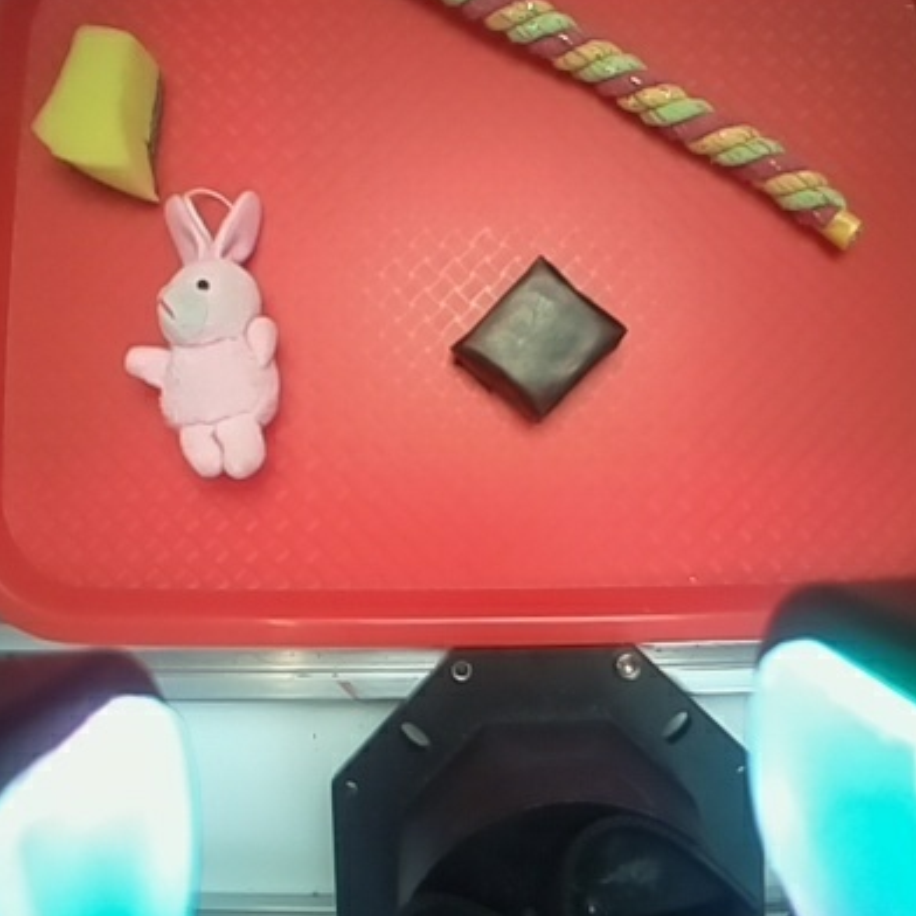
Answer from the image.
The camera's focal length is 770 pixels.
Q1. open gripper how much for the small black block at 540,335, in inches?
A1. 1.8 in

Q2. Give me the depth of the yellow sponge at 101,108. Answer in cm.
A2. 27.2 cm

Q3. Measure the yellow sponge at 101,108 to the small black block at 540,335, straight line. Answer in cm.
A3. 17.9 cm

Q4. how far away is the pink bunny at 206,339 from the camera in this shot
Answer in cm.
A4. 26.8 cm

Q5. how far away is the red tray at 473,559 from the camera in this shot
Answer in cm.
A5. 29.1 cm

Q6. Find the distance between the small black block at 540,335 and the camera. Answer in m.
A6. 0.274 m

